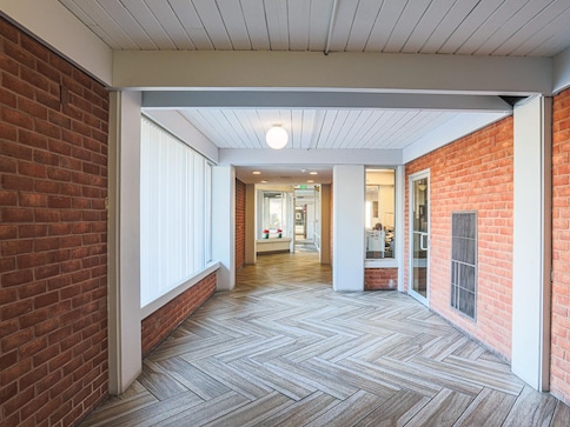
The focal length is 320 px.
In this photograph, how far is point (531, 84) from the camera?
7.13ft

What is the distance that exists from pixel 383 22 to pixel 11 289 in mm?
2423

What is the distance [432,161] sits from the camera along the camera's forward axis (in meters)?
4.39

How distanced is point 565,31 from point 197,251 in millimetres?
4589

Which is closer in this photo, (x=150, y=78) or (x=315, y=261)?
(x=150, y=78)

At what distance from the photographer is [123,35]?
2155 mm

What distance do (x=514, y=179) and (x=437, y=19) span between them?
1.53 m

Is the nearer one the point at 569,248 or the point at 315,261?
the point at 569,248

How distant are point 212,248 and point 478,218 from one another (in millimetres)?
4309

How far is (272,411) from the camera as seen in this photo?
6.97ft

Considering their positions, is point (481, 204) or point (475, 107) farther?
point (481, 204)

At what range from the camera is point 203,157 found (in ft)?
16.9

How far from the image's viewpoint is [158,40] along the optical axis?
2.19m

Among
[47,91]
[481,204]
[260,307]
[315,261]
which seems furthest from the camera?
[315,261]

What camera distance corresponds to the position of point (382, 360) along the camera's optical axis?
2.84m

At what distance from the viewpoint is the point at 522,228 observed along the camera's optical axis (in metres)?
2.39

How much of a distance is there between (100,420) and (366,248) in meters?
4.62

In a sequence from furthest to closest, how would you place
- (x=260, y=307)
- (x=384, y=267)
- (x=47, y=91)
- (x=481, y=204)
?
(x=384, y=267), (x=260, y=307), (x=481, y=204), (x=47, y=91)

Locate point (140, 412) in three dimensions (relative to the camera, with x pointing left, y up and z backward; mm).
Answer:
(969, -1353, -2161)

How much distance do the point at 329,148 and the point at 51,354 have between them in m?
4.57

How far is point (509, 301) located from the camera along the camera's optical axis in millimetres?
2686

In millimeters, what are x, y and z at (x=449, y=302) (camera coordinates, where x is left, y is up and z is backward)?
(-2131, -1158, -3869)

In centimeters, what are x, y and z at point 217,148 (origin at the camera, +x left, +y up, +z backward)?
(113, 110, -557)
